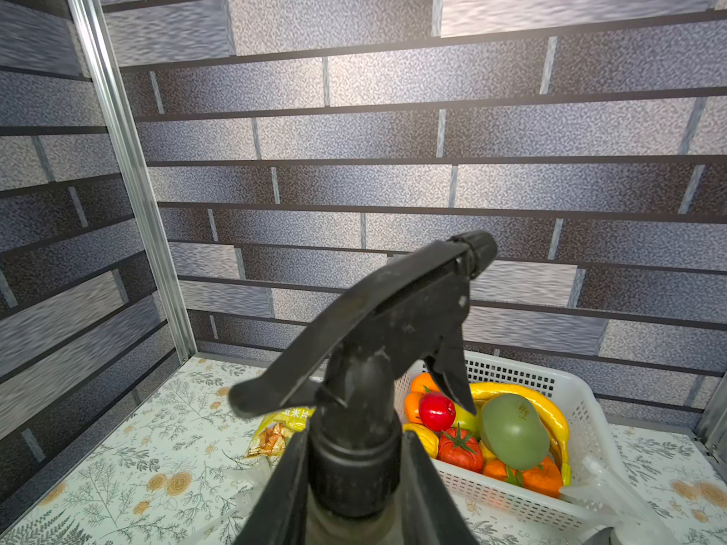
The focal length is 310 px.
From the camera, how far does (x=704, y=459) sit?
559mm

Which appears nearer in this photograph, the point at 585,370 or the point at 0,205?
the point at 0,205

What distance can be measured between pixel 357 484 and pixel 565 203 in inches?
23.82

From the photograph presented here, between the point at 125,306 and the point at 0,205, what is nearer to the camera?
the point at 0,205

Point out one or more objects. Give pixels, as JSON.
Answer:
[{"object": "black trigger-spray nozzle", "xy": [379, 320]}]

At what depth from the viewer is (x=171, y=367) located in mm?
820

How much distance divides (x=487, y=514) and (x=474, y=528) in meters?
0.031

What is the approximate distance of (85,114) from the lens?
1.863 ft

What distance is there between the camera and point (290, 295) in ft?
2.393

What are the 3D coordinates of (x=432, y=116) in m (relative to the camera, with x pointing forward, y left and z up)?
(0.538, -0.119, 0.253)

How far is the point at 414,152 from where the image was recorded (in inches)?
22.20

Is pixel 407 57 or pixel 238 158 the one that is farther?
pixel 238 158

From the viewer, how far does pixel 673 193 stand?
0.510m

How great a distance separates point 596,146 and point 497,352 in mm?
399

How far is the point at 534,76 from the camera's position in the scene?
492 mm

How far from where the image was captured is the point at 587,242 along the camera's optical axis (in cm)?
56.2

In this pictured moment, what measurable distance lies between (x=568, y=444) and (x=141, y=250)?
0.960m

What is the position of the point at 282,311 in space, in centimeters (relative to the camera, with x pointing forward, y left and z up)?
(75.2, 20.3, -9.2)
